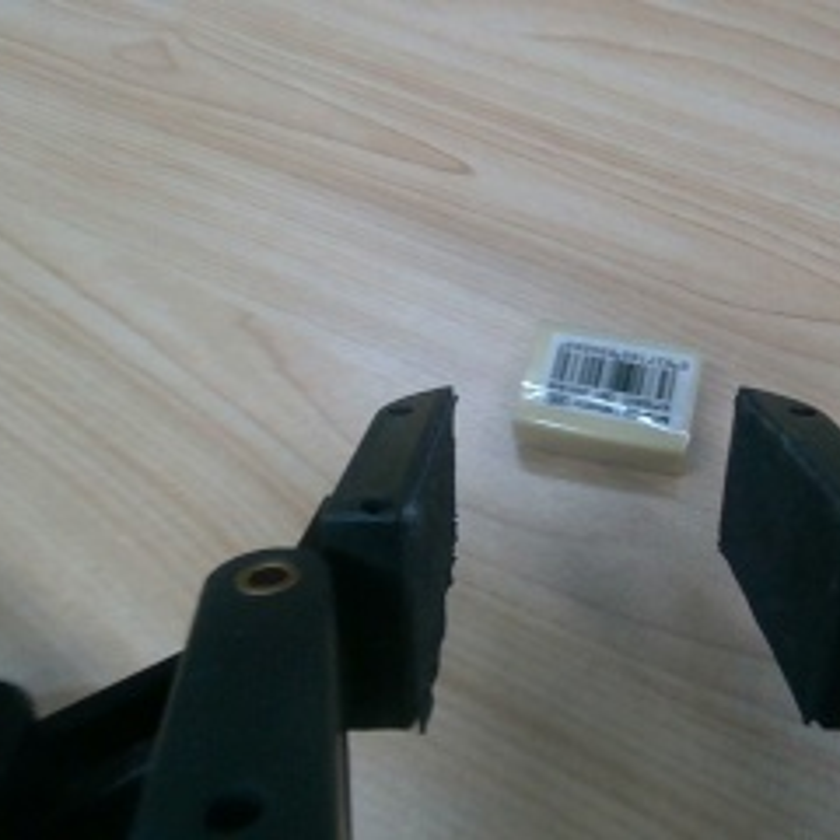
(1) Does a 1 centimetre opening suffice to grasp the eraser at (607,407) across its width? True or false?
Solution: false
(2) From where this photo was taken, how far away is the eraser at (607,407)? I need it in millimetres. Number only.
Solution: 138
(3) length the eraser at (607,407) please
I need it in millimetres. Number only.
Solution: 32
